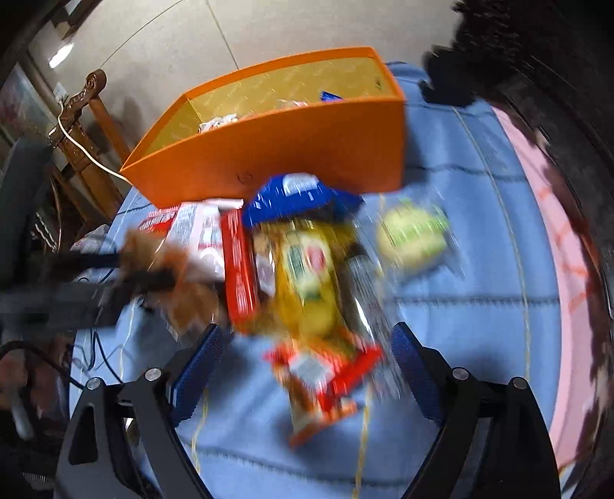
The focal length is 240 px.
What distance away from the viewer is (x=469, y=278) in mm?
187

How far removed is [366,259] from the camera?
204 millimetres

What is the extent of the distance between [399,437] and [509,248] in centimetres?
21.6

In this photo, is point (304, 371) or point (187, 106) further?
point (187, 106)

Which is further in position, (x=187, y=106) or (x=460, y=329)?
(x=187, y=106)

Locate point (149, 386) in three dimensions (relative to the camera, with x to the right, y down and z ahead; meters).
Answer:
(-0.056, 0.045, 0.061)

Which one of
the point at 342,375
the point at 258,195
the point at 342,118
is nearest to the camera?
the point at 342,375

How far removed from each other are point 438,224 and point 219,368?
24.0cm

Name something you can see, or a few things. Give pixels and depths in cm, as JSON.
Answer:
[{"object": "yellow packet", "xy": [307, 268], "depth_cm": 14.6}]

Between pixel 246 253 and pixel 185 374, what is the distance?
0.475 feet

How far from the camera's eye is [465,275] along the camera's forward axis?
0.189m

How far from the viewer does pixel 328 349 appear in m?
0.152

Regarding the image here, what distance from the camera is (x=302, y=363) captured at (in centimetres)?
15.5

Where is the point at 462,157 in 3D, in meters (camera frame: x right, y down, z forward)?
(0.209, -0.138, 0.247)

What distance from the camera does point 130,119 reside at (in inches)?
18.95

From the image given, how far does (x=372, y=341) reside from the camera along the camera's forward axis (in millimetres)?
166

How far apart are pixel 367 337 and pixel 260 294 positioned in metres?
0.095

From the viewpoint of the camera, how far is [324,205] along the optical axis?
17.4 centimetres
